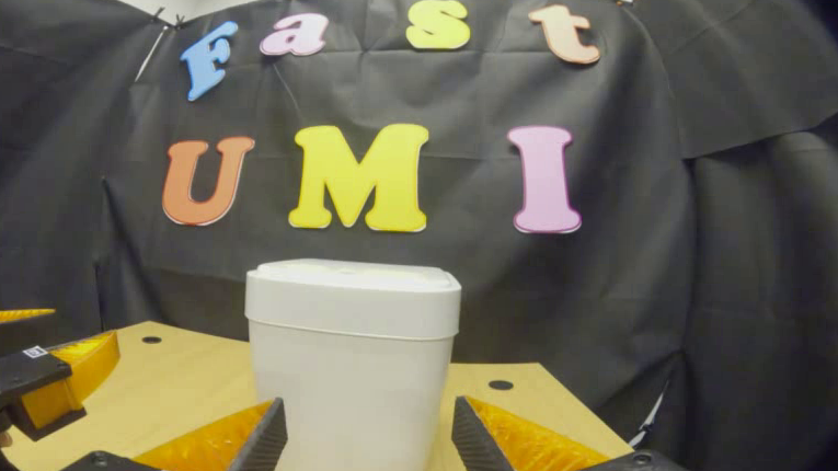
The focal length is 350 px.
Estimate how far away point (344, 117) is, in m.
0.885
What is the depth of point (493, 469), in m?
0.091
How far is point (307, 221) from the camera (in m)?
0.902
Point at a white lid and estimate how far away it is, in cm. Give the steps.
Location: (357, 298)
Edge pixels: (247, 290), (460, 306)
Span in pixels = sqrt((460 - 247)**2 + (306 - 290)**2) = 214 px
True span ~ 19.7 cm
Distance from the camera = focal length * true span / span in pixels = 350 * 19.7 / 214 = 32.2 cm
